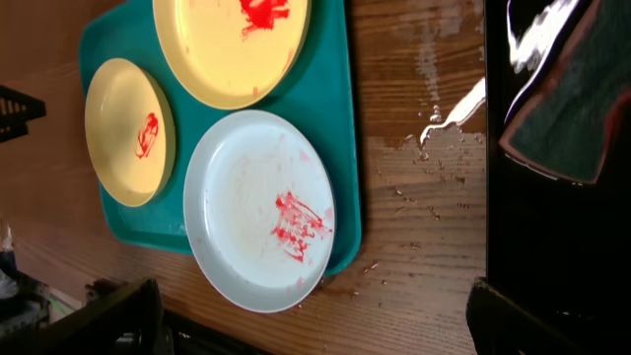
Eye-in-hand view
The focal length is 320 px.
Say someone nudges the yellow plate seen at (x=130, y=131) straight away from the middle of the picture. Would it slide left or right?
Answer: Left.
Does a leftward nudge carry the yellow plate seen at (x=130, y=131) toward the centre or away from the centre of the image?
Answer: Away from the centre.
